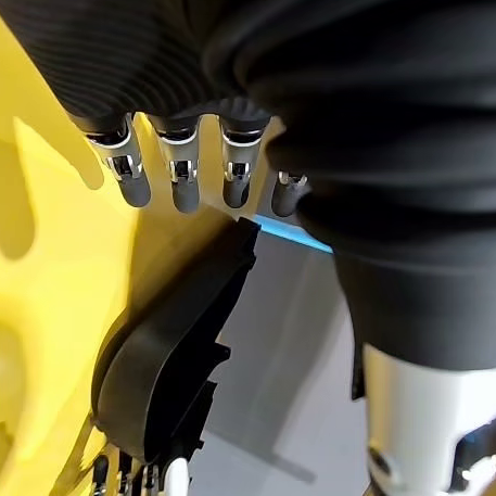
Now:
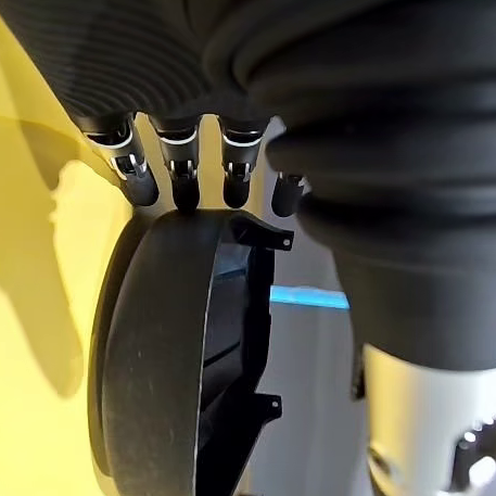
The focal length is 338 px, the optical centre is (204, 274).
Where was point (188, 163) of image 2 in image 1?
on the gripper
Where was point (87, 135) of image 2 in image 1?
on the gripper
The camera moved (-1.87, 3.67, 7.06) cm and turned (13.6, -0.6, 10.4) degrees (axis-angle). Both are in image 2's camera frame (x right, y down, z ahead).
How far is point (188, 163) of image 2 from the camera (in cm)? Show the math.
In image 1: it moves with the camera, so can't triangulate
Depth by eye ≈ 16.1 cm
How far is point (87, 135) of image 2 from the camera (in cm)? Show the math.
In image 1: it moves with the camera, so can't triangulate
Depth by eye ≈ 11.4 cm
